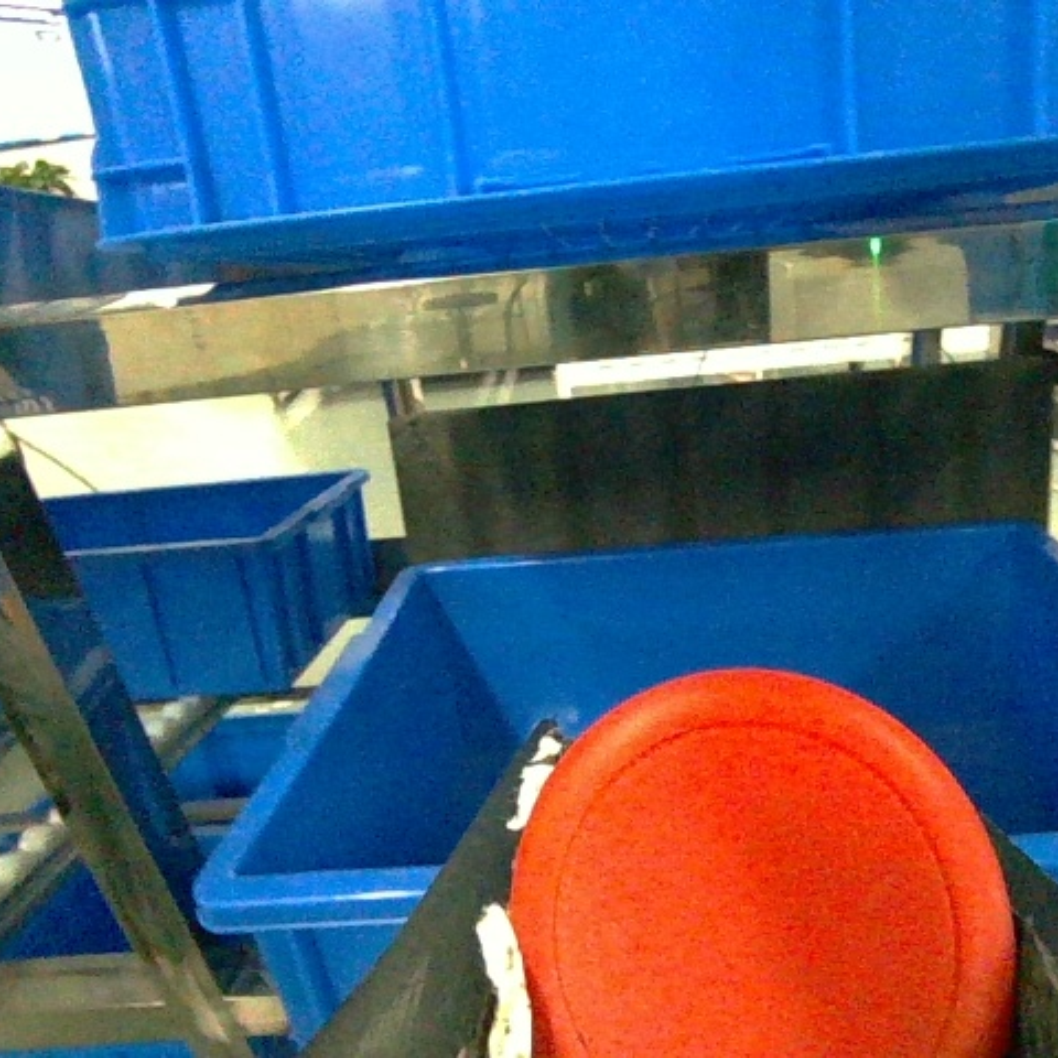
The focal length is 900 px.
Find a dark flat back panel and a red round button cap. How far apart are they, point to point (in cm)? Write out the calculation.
Dark flat back panel: pixel (724, 461), depth ≈ 62.4 cm
Red round button cap: pixel (763, 871), depth ≈ 6.7 cm
Gap across the image ≈ 10.6 cm
Depth gap = 62.4 - 6.7 = 55.7 cm
Total distance = √(gap across the image² + depth gap²) = √(10.6² + 55.7²) = 56.7 cm
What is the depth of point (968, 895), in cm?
6.5
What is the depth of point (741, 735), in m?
0.070
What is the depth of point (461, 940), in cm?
6.3
